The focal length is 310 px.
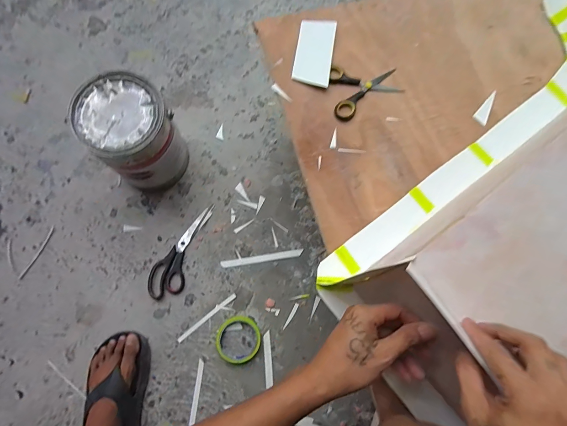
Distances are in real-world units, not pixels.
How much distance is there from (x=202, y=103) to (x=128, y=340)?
1.856 ft

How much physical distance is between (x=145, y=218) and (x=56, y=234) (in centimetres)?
20.3

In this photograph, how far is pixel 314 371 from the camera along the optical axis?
0.317m

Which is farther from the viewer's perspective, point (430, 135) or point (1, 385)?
point (1, 385)

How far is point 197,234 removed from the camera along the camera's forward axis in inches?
27.16

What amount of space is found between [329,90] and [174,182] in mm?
399

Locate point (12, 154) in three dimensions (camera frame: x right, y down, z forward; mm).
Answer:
(-646, -139, 699)

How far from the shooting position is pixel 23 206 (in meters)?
0.672

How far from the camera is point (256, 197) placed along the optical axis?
724 mm

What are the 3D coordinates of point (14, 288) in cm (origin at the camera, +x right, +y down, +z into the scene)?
(-59.1, 16.7, 63.9)

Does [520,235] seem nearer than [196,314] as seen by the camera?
Yes

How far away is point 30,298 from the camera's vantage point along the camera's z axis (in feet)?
2.095

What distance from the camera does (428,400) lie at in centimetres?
41.0

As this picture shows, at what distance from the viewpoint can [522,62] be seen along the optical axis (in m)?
0.567

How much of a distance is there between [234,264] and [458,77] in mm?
550

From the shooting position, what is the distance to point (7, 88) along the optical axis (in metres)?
0.731

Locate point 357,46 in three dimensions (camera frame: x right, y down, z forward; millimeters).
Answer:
(126, -283, 546)

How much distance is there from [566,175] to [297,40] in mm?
421

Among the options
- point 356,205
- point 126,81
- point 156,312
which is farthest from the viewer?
point 156,312

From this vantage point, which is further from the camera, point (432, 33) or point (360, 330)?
point (432, 33)

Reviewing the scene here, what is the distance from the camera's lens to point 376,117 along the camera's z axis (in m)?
0.521

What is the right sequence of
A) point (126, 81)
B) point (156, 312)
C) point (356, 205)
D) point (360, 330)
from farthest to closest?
point (156, 312)
point (126, 81)
point (356, 205)
point (360, 330)

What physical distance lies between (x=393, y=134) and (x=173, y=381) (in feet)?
2.089
